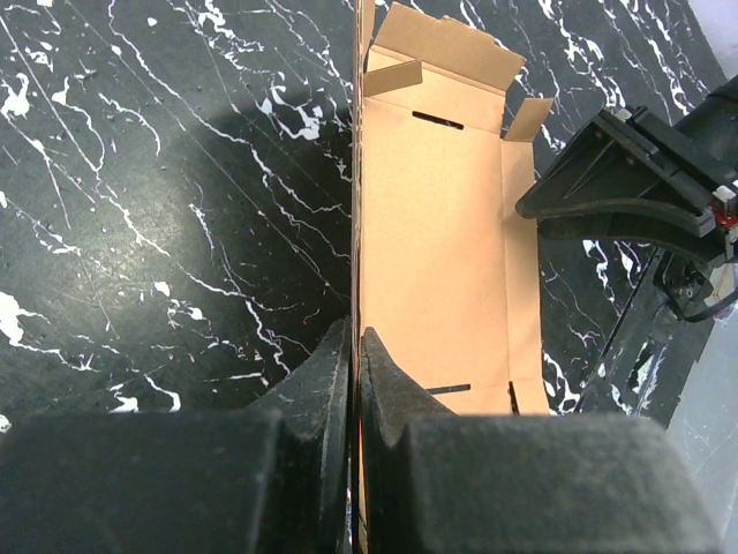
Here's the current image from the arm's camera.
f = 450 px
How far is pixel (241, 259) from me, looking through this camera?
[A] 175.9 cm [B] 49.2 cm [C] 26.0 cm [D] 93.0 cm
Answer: C
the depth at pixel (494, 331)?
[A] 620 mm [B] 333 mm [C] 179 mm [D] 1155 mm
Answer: B
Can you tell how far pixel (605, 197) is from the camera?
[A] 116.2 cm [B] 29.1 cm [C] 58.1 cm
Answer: B
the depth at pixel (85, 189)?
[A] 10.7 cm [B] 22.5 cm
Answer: B
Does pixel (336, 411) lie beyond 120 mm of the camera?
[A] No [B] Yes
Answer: A
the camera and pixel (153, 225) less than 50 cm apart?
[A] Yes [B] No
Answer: A
